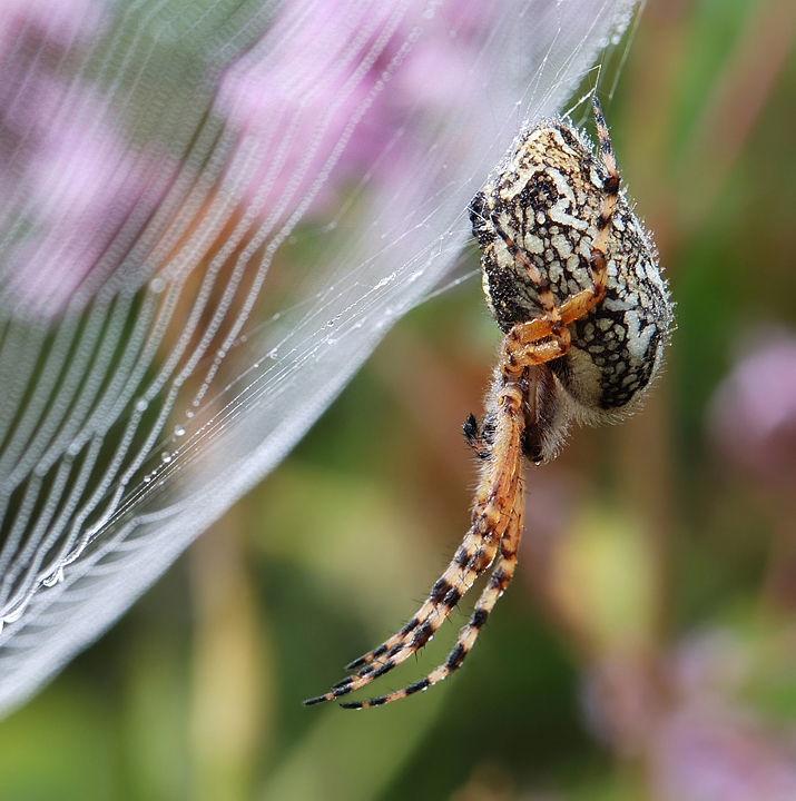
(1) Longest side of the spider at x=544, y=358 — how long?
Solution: ~25 mm.
